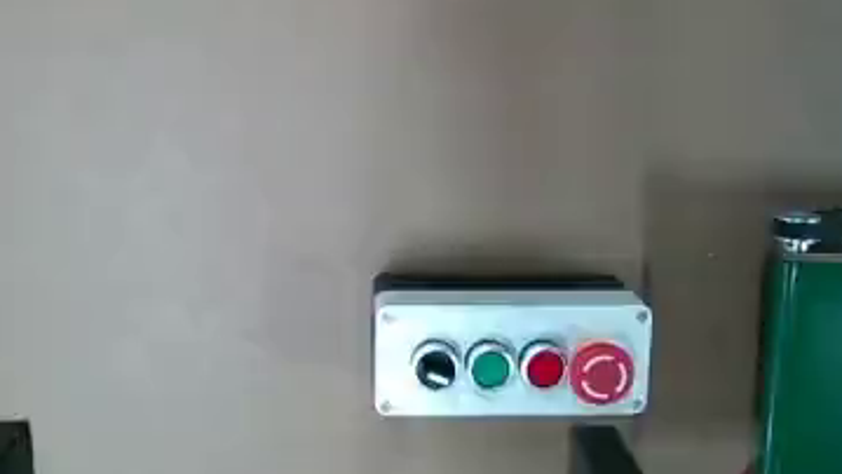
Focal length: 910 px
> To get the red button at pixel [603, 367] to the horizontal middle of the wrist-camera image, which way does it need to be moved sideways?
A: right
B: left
B: left
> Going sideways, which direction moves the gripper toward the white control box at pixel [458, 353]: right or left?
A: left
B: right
B: right
